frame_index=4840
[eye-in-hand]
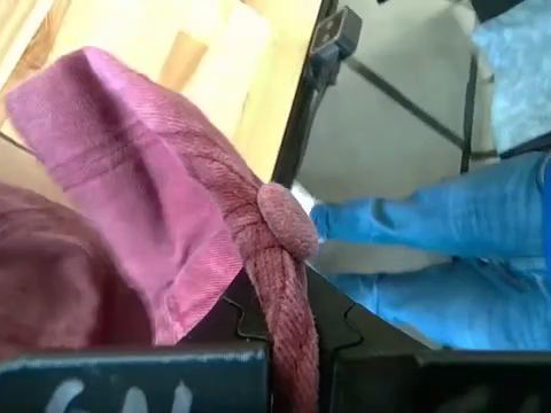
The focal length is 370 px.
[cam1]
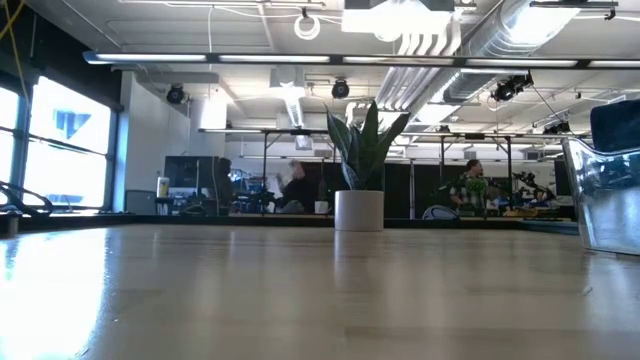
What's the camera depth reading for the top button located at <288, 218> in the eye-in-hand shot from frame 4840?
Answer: 9 centimeters
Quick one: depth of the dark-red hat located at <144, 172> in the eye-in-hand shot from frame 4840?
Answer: 13 centimeters
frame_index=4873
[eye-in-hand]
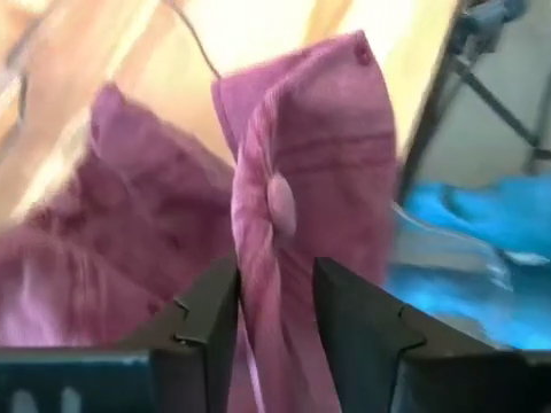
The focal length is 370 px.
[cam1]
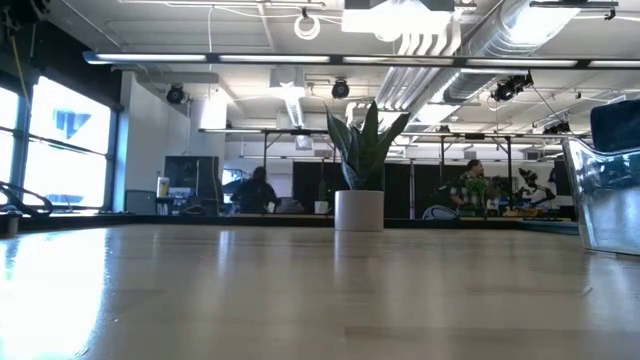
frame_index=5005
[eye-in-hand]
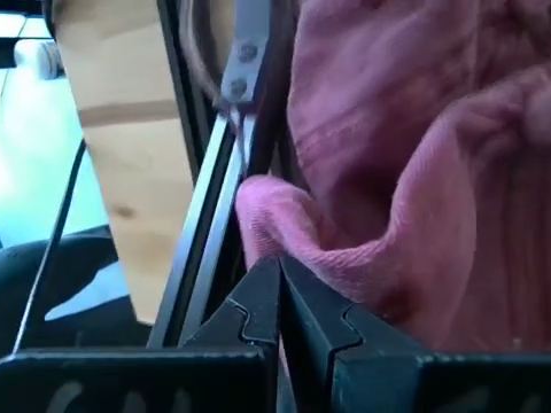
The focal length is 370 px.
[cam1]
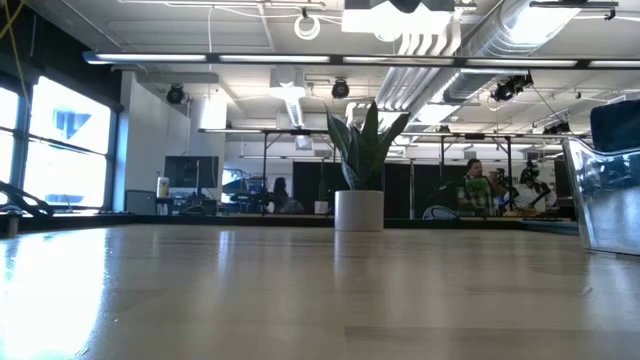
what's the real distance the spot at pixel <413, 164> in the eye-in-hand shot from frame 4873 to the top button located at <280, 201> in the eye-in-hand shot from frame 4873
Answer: 26 centimeters
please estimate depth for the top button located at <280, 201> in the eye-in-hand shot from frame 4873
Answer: 10 centimeters
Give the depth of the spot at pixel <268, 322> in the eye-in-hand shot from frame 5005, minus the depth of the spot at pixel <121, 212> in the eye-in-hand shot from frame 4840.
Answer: -7 centimeters
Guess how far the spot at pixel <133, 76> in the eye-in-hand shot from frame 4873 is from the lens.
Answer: 22 centimeters
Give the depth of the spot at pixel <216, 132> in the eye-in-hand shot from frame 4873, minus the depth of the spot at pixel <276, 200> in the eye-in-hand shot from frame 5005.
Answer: 13 centimeters
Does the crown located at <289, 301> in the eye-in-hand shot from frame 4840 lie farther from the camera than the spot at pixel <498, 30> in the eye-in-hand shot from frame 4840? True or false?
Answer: false
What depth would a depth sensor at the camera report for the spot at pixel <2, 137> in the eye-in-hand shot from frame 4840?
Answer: 25 centimeters
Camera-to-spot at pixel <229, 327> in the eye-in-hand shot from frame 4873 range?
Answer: 8 centimeters
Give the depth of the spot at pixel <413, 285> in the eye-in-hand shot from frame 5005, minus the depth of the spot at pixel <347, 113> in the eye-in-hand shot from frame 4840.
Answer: -160 centimeters
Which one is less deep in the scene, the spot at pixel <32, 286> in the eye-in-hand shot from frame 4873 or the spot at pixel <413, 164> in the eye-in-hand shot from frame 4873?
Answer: the spot at pixel <32, 286> in the eye-in-hand shot from frame 4873
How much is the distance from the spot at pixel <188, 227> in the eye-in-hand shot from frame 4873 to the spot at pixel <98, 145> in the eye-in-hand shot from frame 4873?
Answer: 6 centimeters
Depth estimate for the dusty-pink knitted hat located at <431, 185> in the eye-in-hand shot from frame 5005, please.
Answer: 10 centimeters
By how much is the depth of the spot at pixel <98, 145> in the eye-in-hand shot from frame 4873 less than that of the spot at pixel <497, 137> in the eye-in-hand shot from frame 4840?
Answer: 207 centimeters
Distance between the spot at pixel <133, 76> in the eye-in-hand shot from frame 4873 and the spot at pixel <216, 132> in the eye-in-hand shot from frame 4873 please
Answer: 6 centimeters
